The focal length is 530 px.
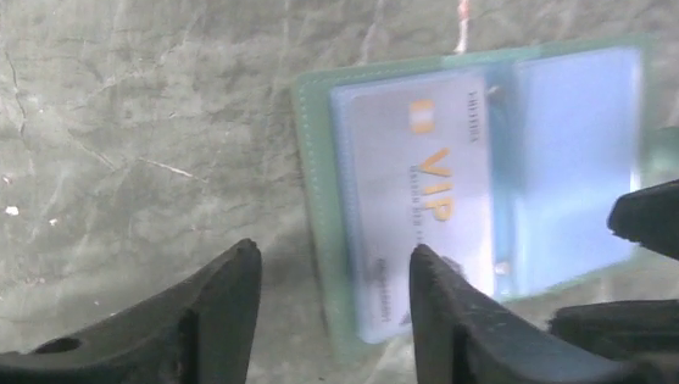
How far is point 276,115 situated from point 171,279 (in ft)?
0.21

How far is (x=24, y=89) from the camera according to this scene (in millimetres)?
151

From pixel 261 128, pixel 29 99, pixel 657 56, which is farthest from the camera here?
pixel 657 56

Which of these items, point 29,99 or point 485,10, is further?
point 485,10

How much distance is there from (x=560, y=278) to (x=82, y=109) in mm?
192

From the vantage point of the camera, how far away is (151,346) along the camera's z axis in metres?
0.08

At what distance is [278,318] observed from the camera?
0.19m

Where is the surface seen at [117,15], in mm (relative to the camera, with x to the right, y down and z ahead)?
(-65, -52, 155)

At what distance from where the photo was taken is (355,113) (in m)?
0.17

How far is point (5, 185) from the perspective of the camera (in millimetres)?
154

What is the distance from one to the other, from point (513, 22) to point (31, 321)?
0.644 ft

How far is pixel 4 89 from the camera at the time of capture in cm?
14.9

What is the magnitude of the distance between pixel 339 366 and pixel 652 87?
183 mm

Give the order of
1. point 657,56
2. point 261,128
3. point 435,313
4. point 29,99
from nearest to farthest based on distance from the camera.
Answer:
point 435,313 < point 29,99 < point 261,128 < point 657,56

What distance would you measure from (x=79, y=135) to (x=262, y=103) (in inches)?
2.20

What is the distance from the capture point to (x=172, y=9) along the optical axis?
0.16m

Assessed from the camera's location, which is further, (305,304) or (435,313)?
(305,304)

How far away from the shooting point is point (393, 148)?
0.592 feet

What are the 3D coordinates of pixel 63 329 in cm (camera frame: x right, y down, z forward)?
(-8.6, 4.3, 16.7)

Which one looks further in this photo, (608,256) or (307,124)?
(608,256)

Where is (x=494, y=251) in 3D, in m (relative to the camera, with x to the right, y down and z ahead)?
(0.061, 0.023, 0.205)

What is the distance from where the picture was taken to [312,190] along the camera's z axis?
0.19 metres

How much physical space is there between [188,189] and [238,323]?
0.06 meters
